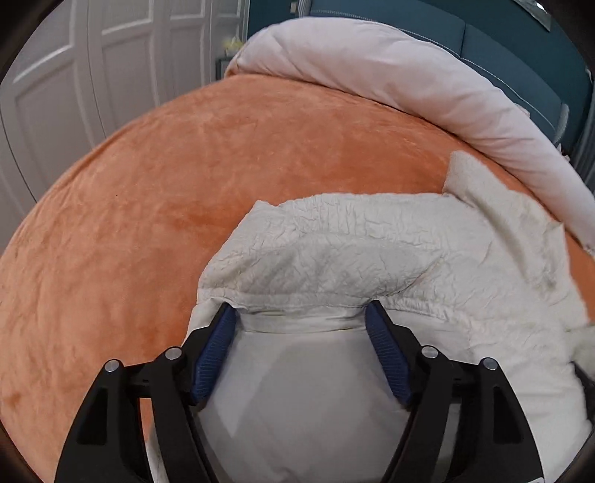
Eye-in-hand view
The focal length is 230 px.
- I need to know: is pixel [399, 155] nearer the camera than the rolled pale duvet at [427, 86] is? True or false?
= True
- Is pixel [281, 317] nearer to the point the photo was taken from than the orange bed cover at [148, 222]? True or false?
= True
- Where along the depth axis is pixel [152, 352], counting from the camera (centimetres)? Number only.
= 10.0
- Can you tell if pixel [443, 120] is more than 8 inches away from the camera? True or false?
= True
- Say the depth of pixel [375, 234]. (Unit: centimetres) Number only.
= 12.9
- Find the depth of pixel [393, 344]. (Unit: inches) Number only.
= 3.1
